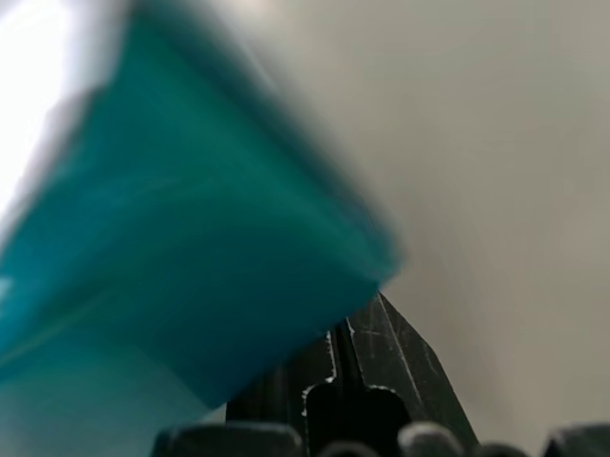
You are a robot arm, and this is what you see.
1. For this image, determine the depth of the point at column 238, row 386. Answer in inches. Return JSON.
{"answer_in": 2.6}
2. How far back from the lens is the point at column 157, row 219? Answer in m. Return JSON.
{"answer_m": 0.064}
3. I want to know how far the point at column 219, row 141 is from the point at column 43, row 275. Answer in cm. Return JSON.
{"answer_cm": 3.3}
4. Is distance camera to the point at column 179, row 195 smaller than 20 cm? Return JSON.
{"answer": true}
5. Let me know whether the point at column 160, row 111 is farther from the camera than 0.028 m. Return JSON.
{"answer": true}
